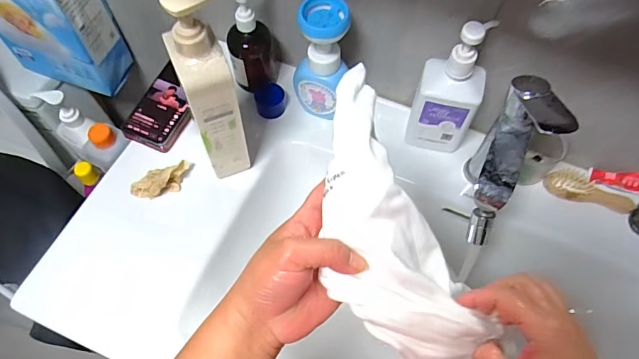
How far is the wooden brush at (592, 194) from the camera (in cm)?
60.6
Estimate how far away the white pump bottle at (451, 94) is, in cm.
55.2
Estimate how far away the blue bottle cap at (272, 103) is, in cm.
65.6
